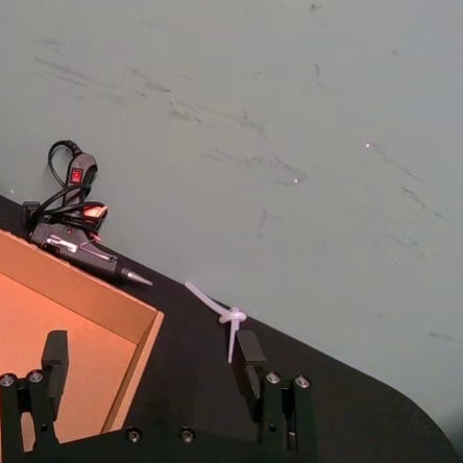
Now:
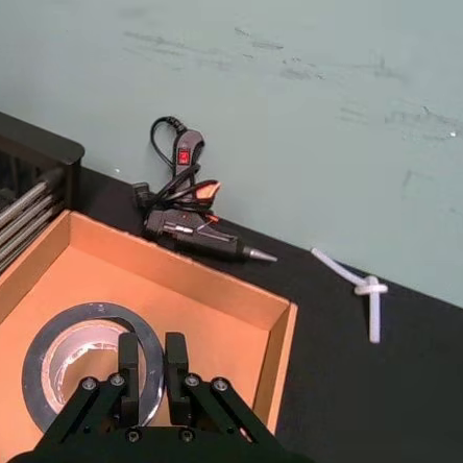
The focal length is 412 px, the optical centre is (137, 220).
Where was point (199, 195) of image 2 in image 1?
[86, 213]
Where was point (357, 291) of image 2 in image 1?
[221, 320]
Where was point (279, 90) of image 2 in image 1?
[166, 127]
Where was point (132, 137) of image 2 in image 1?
[31, 157]
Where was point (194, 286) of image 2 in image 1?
[69, 293]
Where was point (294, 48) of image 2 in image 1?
[179, 93]
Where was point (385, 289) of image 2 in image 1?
[244, 317]
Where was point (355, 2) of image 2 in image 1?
[226, 63]
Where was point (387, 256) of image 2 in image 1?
[247, 290]
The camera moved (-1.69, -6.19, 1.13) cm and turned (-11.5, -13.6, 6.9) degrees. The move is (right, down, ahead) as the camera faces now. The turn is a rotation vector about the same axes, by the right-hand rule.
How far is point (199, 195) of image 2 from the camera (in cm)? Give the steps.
Same point in image 1: (86, 213)
Lens distortion: small
Without the rotation = (86, 213) rotated by (11.5, 13.6, -6.9) degrees = (179, 129)
Parallax in y = 129 - 195 = -66 px
Pixels from centre = 129 - 220 = -91 px
Depth = (focal length · move down - pixels from centre · move ahead) / parallax = (412 · (-6.19) - (-91) · 1.13) / (-66) = (-2550.28 - (-102.83)) / (-66) = -2447.45 / (-66) = 37.1 cm
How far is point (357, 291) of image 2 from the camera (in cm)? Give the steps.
Same point in image 1: (221, 320)
Lens distortion: small
Without the rotation = (221, 320) rotated by (11.5, 13.6, -6.9) degrees = (334, 222)
Parallax in y = 222 - 291 = -69 px
Pixels from centre = 222 - 220 = 2 px
Depth = (focal length · move down - pixels from centre · move ahead) / parallax = (412 · (-6.19) - 2 · 1.13) / (-69) = (-2550.28 - 2.26) / (-69) = -2552.54 / (-69) = 37.0 cm
